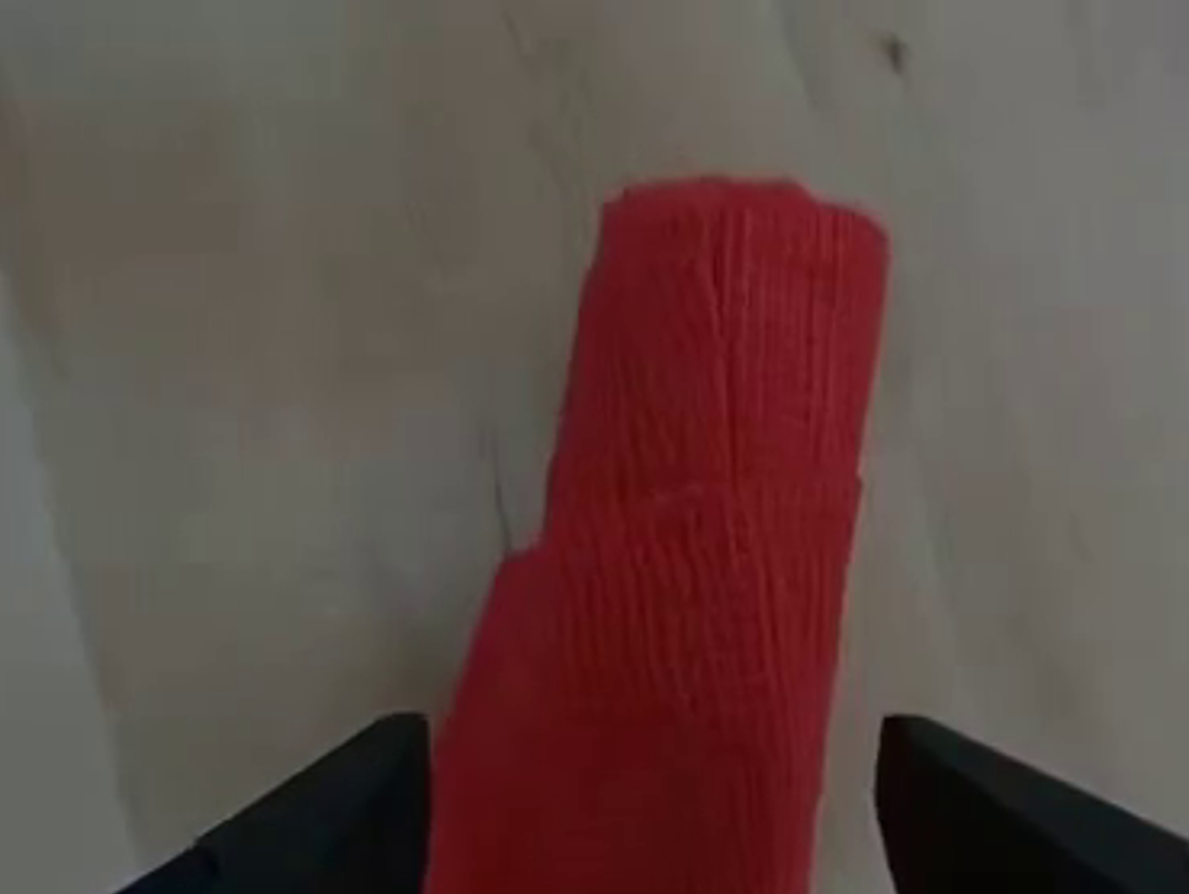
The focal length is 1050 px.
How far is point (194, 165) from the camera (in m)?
0.161
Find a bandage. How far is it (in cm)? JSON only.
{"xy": [679, 670], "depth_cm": 11.5}
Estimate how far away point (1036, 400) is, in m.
0.160
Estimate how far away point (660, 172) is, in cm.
16.1
